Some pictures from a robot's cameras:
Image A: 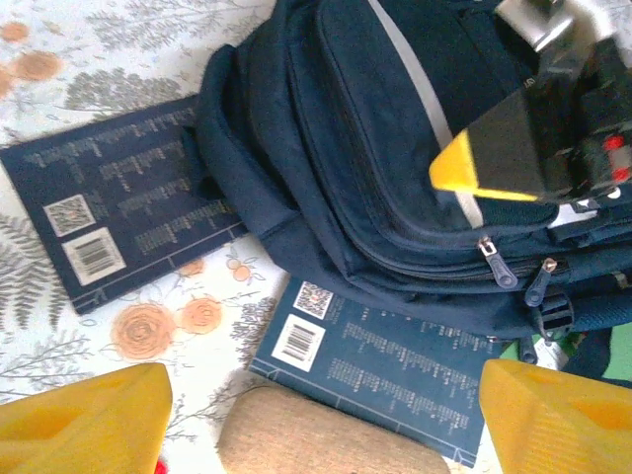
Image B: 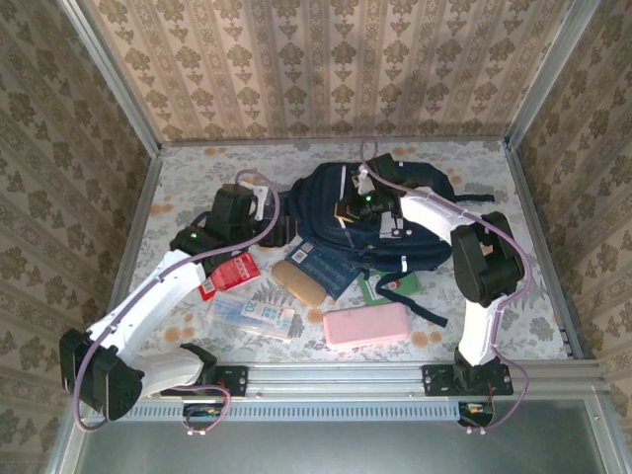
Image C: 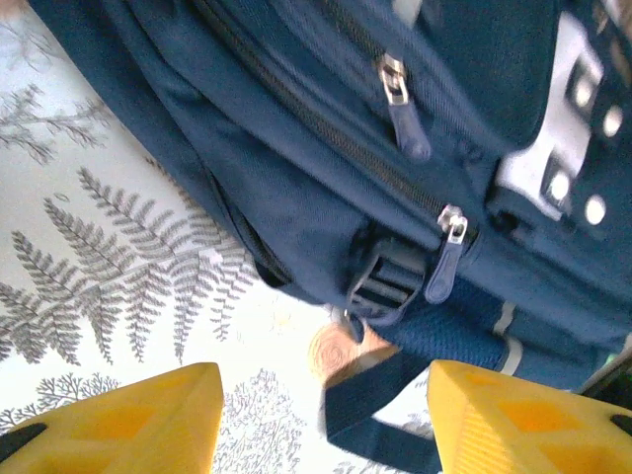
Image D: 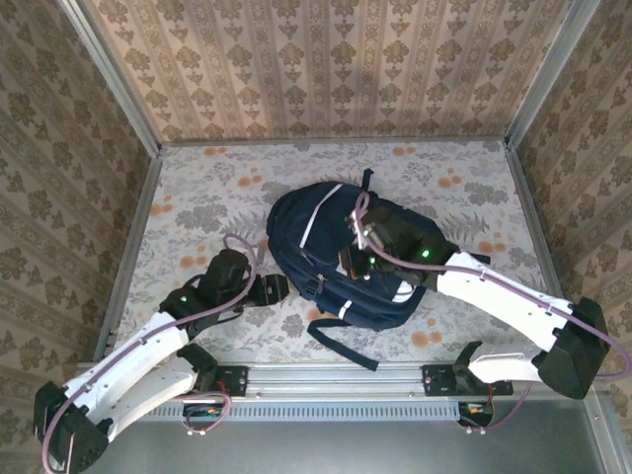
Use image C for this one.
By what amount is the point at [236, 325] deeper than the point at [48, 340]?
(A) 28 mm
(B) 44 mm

(B)

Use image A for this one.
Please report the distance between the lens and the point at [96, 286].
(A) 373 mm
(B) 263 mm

(B)

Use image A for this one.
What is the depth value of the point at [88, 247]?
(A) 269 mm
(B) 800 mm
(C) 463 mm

(A)

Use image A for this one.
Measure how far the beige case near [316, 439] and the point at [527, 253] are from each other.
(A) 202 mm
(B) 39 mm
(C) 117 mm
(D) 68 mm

(A)

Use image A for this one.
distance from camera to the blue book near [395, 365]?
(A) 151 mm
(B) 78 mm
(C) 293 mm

(C)

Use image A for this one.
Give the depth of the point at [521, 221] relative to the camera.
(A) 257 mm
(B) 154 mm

(A)

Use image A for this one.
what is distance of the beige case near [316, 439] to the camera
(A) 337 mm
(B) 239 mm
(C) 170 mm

(B)

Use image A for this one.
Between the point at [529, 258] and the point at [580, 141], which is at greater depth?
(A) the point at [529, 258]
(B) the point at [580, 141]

(A)

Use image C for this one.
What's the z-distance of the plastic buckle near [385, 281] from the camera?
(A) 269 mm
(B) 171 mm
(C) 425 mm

(B)

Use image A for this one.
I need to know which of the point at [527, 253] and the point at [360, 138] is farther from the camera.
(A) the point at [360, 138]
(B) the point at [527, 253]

(B)

